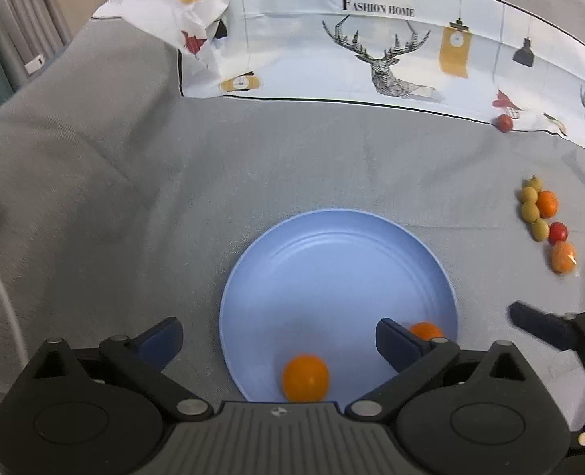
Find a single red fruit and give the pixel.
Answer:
(504, 123)

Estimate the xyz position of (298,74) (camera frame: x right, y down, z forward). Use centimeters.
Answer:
(1.1, -25.5, 41.6)

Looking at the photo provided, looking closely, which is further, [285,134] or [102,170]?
[285,134]

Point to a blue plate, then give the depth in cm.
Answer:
(329, 270), 25.5 cm

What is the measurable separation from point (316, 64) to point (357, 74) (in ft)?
0.23

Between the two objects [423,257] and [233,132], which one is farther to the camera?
[233,132]

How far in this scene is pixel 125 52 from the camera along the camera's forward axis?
231 mm

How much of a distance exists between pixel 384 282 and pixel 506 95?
0.49m

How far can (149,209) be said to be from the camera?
27.4 cm

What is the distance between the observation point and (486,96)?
16.35 inches

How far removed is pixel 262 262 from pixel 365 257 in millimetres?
91

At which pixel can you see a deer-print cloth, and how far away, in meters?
[370,54], 0.443 meters

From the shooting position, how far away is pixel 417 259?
0.823 ft

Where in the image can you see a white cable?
[2, 294]

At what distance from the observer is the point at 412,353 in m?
0.10

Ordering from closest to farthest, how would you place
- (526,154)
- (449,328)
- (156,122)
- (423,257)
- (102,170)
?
(102,170) < (449,328) < (423,257) < (156,122) < (526,154)

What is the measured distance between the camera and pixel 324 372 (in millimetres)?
196

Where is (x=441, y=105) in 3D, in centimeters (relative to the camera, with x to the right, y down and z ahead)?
(23.7, -21.0, 39.6)

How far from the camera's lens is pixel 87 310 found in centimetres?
17.9

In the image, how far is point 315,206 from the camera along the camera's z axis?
29.8 centimetres

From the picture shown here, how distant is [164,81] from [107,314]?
0.826 feet
